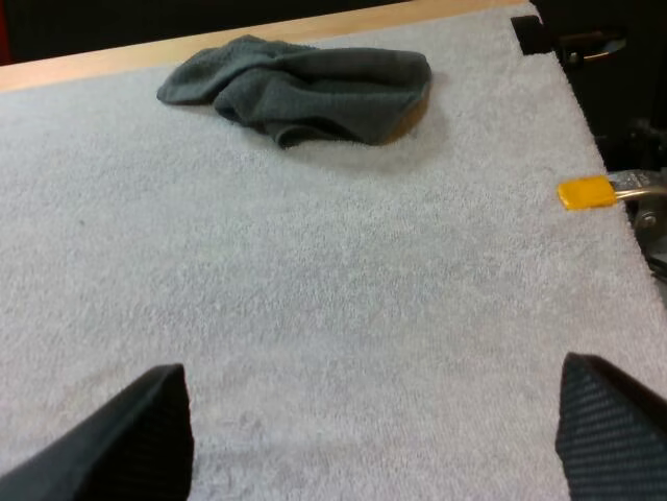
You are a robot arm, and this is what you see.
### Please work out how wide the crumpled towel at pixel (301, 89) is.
Close to 7.8 cm.

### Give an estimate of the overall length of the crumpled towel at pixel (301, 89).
Probably 22.8 cm.

